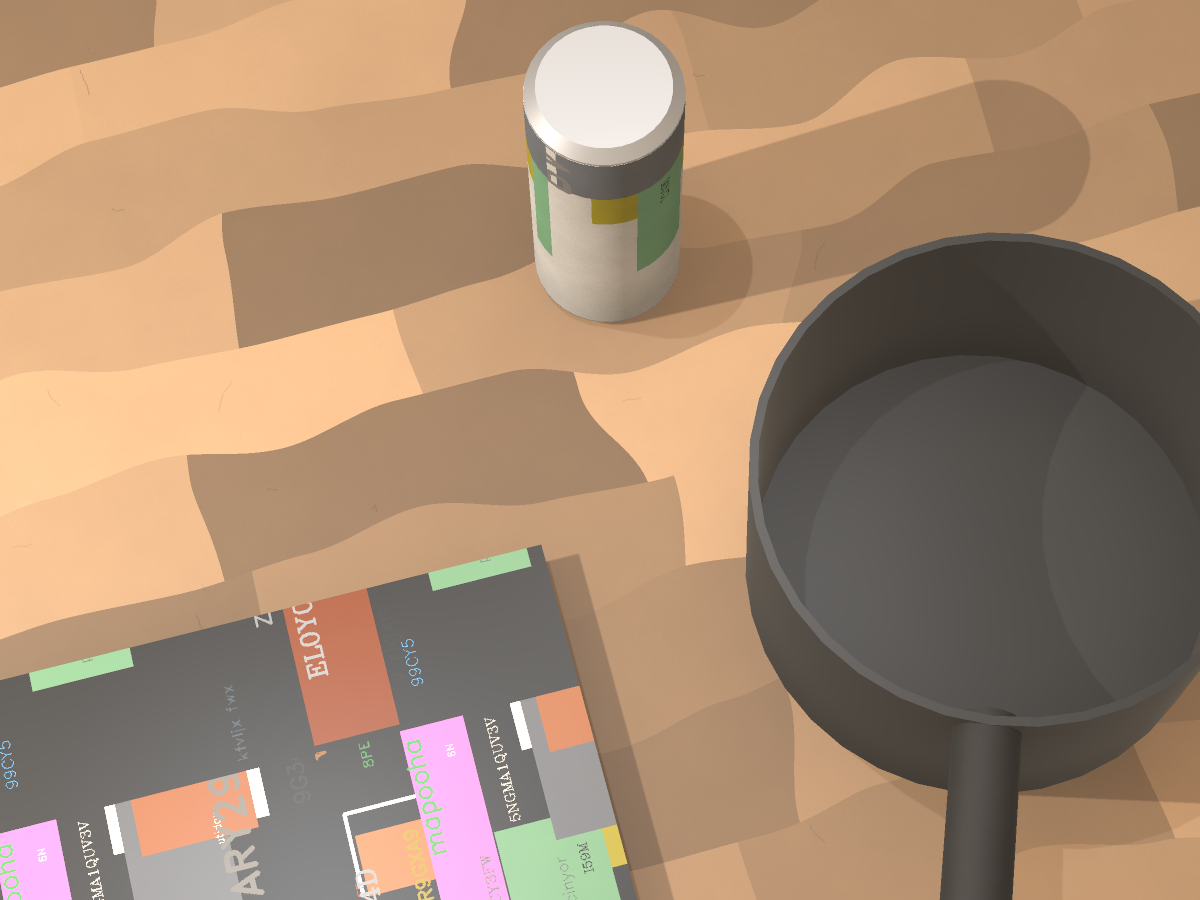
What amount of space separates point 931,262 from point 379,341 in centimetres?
21.1

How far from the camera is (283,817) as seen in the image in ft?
3.117

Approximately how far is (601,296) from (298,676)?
0.172 m

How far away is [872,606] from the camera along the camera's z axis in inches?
38.80

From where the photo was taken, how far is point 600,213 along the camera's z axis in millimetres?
941

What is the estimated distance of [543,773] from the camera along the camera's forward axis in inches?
37.58

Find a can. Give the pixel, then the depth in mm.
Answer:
(605, 168), 910 mm

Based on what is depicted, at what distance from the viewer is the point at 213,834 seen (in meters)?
0.948

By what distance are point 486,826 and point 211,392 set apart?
0.194 metres

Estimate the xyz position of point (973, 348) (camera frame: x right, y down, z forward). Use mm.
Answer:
(134, -37, 1014)

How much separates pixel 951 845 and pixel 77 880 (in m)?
0.295

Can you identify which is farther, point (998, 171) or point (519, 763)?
point (998, 171)

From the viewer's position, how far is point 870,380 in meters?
1.016

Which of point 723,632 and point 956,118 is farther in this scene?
point 956,118

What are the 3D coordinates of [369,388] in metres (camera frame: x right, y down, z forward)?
(-0.084, -0.022, 1.022)

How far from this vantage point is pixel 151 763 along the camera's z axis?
0.957m

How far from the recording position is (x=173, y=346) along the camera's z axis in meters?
1.028
